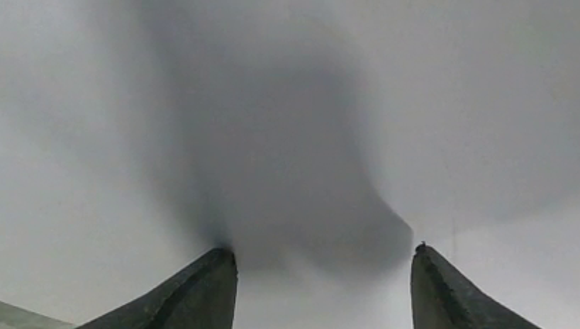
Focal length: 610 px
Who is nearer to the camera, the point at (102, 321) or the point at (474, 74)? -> The point at (102, 321).
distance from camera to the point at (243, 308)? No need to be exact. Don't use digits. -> Seventeen centimetres.
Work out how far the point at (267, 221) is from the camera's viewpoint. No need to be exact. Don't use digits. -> Fourteen centimetres.
